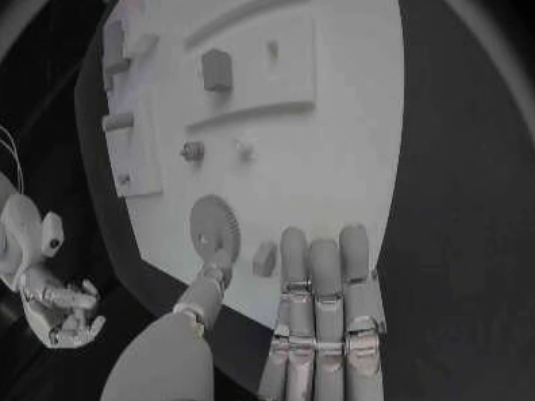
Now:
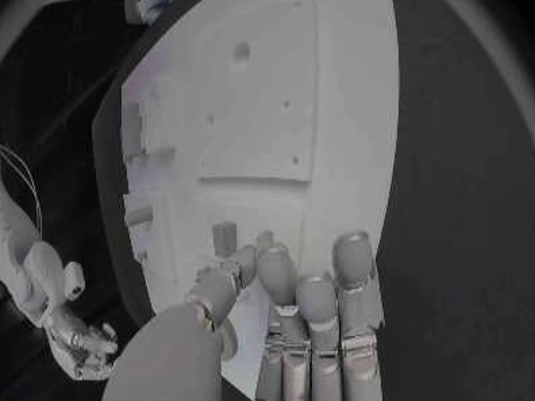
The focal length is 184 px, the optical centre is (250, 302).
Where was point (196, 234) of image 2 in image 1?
[182, 104]
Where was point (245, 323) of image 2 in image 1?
[248, 197]
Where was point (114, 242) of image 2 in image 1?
[100, 203]
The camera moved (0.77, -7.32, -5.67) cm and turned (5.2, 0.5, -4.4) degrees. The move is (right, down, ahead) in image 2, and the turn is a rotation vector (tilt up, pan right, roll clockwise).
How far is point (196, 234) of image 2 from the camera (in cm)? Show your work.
Same point in image 1: (182, 104)
Lens distortion: too large to triangulate
Depth by eye ≈ 18.5 cm
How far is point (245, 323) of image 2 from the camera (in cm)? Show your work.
Same point in image 1: (248, 197)
Lens distortion: too large to triangulate
Depth by eye ≈ 20.0 cm
